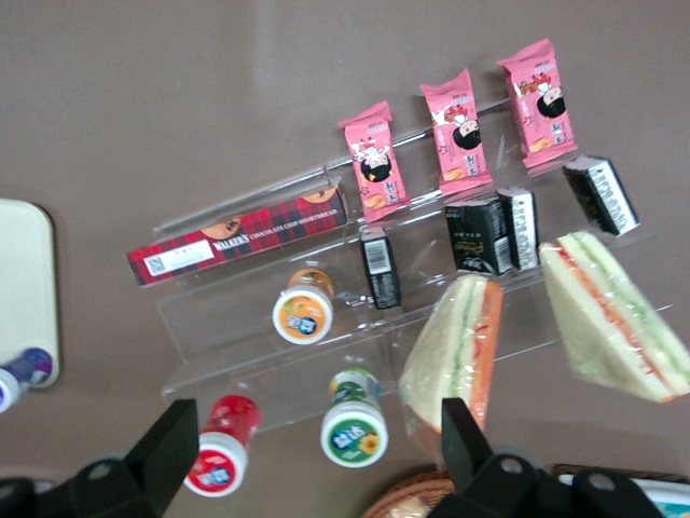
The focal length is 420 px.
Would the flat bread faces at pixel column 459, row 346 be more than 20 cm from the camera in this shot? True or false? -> true
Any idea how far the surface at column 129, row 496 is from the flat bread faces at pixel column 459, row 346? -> It comes to 30.3 cm.
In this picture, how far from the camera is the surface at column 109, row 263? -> Maybe 56.0 cm.
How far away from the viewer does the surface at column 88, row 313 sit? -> It's about 57.7 cm away.
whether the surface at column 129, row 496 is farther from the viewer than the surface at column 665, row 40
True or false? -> false
